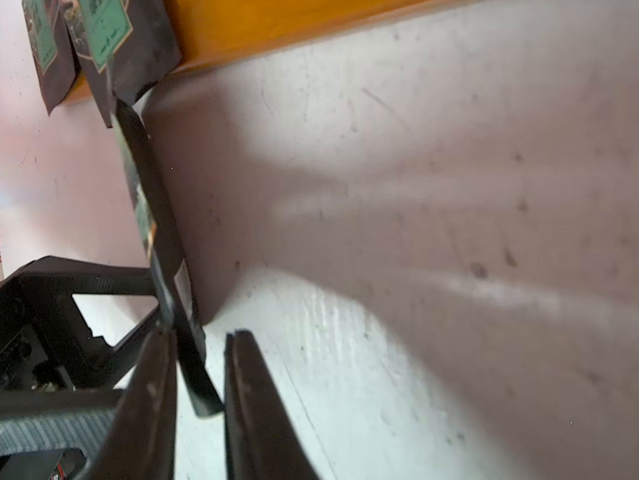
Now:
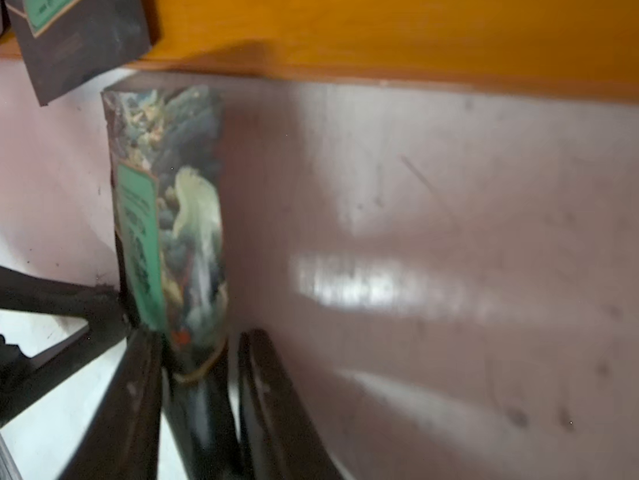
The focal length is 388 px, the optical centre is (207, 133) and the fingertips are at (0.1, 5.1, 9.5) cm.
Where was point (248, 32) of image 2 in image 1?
[241, 24]
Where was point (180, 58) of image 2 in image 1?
[201, 59]
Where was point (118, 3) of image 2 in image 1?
[156, 30]
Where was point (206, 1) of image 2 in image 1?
[212, 10]
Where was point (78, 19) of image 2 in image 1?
[129, 49]
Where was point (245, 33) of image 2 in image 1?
[240, 25]
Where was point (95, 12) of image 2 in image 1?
[140, 42]
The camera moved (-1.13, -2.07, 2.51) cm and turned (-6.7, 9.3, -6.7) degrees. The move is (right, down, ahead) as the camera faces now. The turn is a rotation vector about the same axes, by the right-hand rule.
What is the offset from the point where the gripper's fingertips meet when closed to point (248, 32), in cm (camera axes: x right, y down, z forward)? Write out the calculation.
Same point in image 1: (241, 24)
Lens distortion: small
With the camera's turn undone = (241, 24) rotated by (6.7, -9.3, 6.7) degrees = (194, -25)
Parallax in y = -25 - 32 = -57 px
Pixels from centre = -25 - 133 = -158 px
Depth = (focal length · move down - pixels from centre · move ahead) / parallax = (388 · (-2.07) - (-158) · 2.51) / (-57) = (-803.16 - (-396.58)) / (-57) = -406.58 / (-57) = 7.1 cm
Right of the camera ≈ 0.8 cm
Down from the camera ≈ -1.7 cm
Offset = (right, down, depth) - fingertips = (0.8, -1.7, 7.1) - (0.1, 5.1, 9.5) = (0.7, -6.8, -2.4) cm
Between the fingers? no
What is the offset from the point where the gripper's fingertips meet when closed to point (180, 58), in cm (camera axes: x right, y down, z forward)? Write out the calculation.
Same point in image 1: (201, 59)
Lens distortion: small
With the camera's turn undone = (201, 59) rotated by (6.7, -9.3, 6.7) degrees = (148, 5)
Parallax in y = 5 - 58 = -53 px
Pixels from centre = 5 - 133 = -128 px
Depth = (focal length · move down - pixels from centre · move ahead) / parallax = (388 · (-2.07) - (-128) · 2.51) / (-53) = (-803.16 - (-321.28)) / (-53) = -481.88 / (-53) = 9.1 cm
Right of the camera ≈ -0.6 cm
Down from the camera ≈ -1.6 cm
Offset = (right, down, depth) - fingertips = (-0.6, -1.6, 9.1) - (0.1, 5.1, 9.5) = (-0.7, -6.7, -0.4) cm
Between the fingers? no
